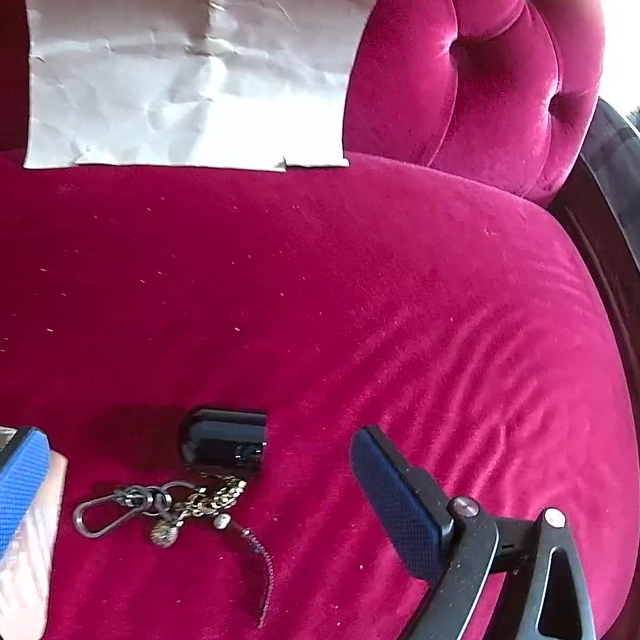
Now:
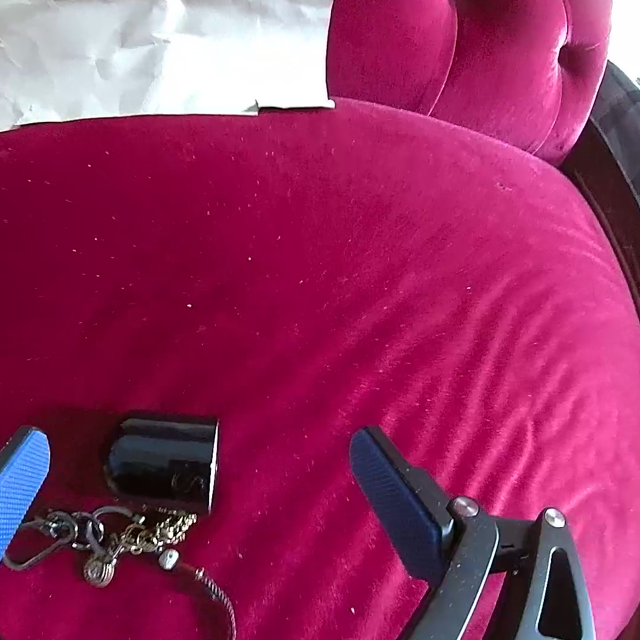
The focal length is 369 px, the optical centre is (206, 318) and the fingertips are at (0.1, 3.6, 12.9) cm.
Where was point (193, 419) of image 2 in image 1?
[249, 410]
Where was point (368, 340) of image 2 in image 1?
[370, 359]
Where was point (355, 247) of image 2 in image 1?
[363, 286]
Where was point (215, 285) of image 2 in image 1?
[254, 314]
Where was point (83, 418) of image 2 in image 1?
[152, 411]
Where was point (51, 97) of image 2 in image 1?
[107, 140]
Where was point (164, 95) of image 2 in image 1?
[206, 148]
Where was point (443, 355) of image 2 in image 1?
[429, 372]
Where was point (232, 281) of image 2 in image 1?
[267, 311]
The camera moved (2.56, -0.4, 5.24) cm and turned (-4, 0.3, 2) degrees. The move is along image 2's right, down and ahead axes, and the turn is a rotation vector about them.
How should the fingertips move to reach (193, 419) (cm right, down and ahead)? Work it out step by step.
Same point in image 1: (249, 410)
Lens distortion: small
Without the rotation = (249, 410) rotated by (4, -0.3, -2) degrees = (249, 382)
Shift in x = 249 − 193 = 56 px
Pixels from centre = 249 − 206 = 43 px
Depth = (focal length × move right − pixels from centre × move ahead) / shift = (369 × 2.56 − 43 × 5.24) / 56 = (944.64 − 225.32) / 56 = 719.32 / 56 = 12.8 cm
Right of the camera = (x − centre x) × depth / focal length = (193 − 206) × 12.8 / 369 = -0.5 cm
Down from the camera = (y − centre y) × depth / focal length = (419 − 318) × 12.8 / 369 = 3.5 cm
Offset = (right, down, depth) − fingertips = (-0.5, 3.5, 12.8) − (0.1, 3.6, 12.9) = (-0.6, -0.1, -0.1) cm
Would the fingertips close on that exact spot? yes
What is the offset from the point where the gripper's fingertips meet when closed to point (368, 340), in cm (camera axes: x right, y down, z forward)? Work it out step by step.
Same point in image 1: (370, 359)
Lens distortion: too large to triangulate
Estimated depth ≈ 16.5 cm
Right of the camera ≈ 7.8 cm
Down from the camera ≈ 1.1 cm
Offset = (right, down, depth) − fingertips = (7.8, 1.1, 16.5) − (0.1, 3.6, 12.9) = (7.7, -2.5, 3.6) cm
Would the fingertips close on that exact spot? no
